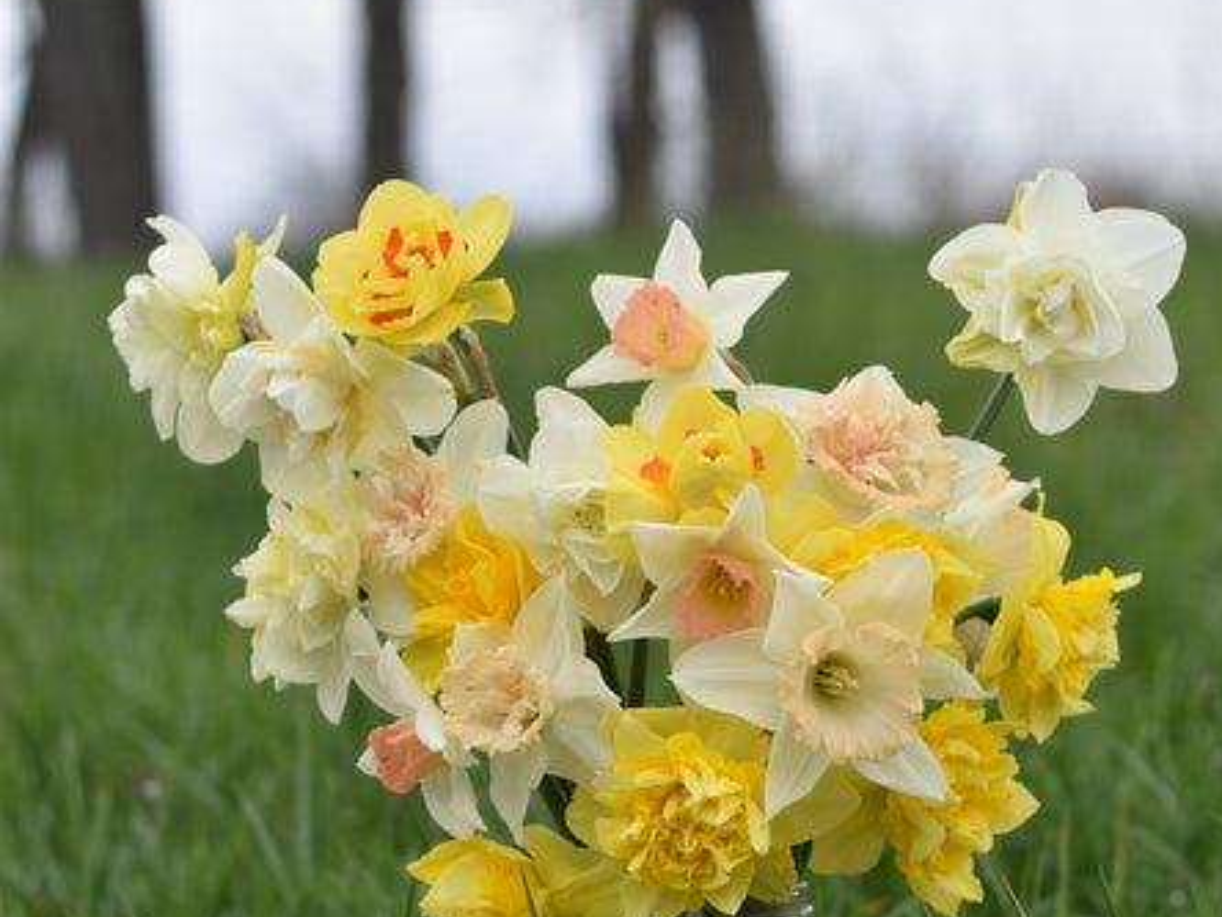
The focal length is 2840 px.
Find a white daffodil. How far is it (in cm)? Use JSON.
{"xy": [838, 678], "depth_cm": 83.6}
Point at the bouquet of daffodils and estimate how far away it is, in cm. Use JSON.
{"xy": [656, 563], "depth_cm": 84.2}
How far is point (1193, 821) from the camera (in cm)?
125.4
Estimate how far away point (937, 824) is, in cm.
88.4
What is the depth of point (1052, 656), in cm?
86.9
